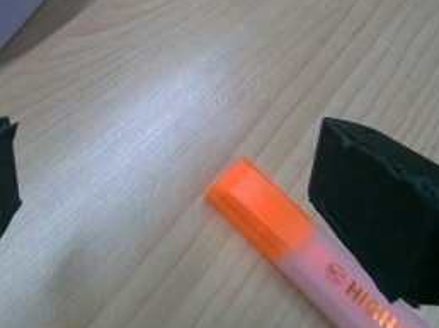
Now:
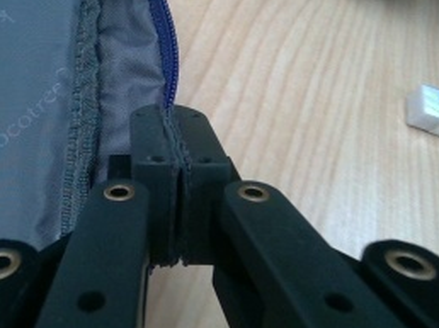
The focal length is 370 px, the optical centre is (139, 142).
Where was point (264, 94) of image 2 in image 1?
[405, 54]
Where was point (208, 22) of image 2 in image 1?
out of view
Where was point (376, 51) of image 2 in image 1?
out of view
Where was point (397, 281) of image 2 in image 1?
on the gripper
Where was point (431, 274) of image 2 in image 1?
on the gripper
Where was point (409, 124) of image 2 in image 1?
out of view
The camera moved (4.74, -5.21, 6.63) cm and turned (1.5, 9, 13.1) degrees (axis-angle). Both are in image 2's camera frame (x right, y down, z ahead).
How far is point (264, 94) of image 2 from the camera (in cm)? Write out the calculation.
Same point in image 1: (405, 54)
Lens distortion: small
Without the rotation = (405, 54) rotated by (-1.5, -9, -13.1) degrees = (302, 25)
Shift in y = 25 - 94 = -69 px
Pixels from centre = 25 - 142 = -117 px
Depth = (focal length · move down - pixels from centre · move ahead) / shift = (370 · (-5.21) - (-117) · 6.63) / (-69) = (-1927.7 - (-775.71)) / (-69) = -1151.99 / (-69) = 16.7 cm
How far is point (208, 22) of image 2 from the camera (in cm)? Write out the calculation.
Same point in image 1: out of view, so can't triangulate
Depth by eye ≈ 18.0 cm
